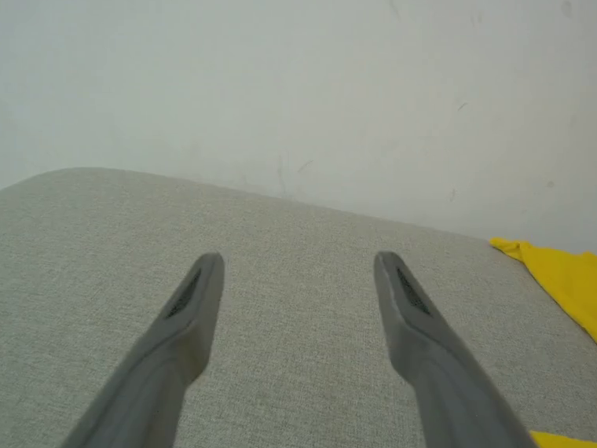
the point at 593,212 range from camera (centimeters) ... 53.6
camera range gap the point at 205,16 over the point at 481,437 (centimeters) ... 46.2
distance camera to the point at 466,364 (centimeters) ... 6.9
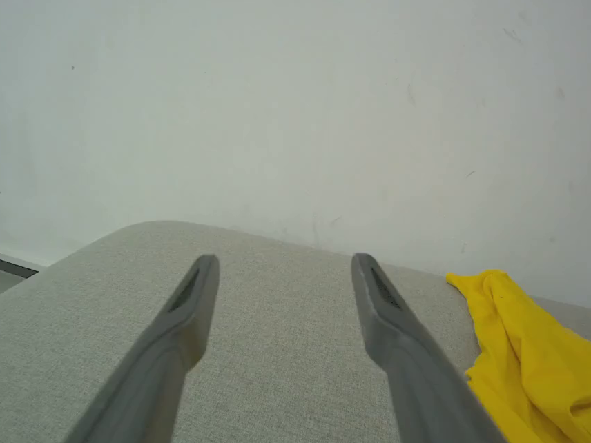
the point at 108,325 range from camera (centimeters) ... 31.3
distance camera to the point at 342,13 (centimeters) ... 50.2
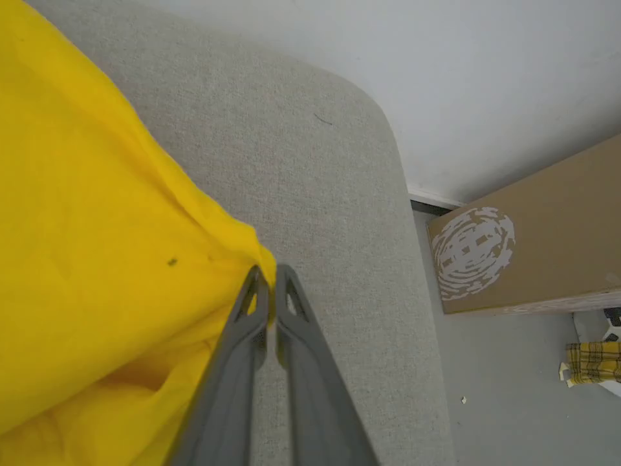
the point at 501,260 range from camera (centimeters) ... 68.4
distance camera to the floor near 507,421 (centimeters) ... 76.6
